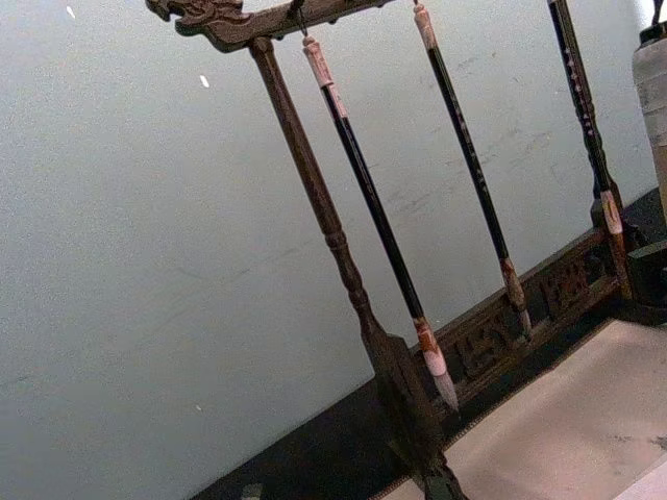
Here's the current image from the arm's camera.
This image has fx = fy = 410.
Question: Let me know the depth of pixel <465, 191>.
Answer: 46.0 centimetres

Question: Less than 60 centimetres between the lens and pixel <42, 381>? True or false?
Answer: True

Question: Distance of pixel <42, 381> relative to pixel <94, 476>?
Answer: 10.1 centimetres

